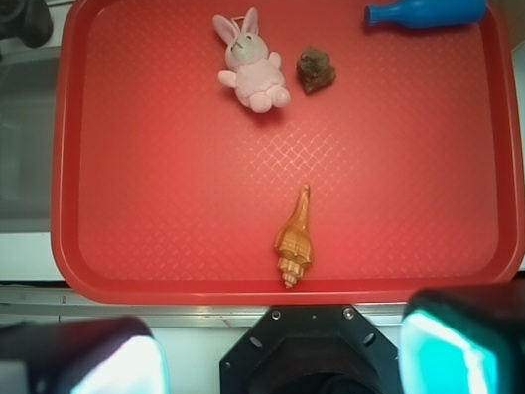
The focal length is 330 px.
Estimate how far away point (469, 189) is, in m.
0.294
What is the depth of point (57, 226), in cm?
27.1
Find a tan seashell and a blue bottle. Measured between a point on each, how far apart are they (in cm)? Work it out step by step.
Tan seashell: at (293, 239), depth: about 26.3 cm
Blue bottle: at (429, 7), depth: about 27.6 cm
Gap across the image: about 23.8 cm
Depth gap = 27.6 - 26.3 = 1.3 cm
Total distance = sqrt(gap across the image^2 + depth gap^2) = sqrt(23.8^2 + 1.3^2) = 23.8 cm
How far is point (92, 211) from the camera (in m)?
0.287
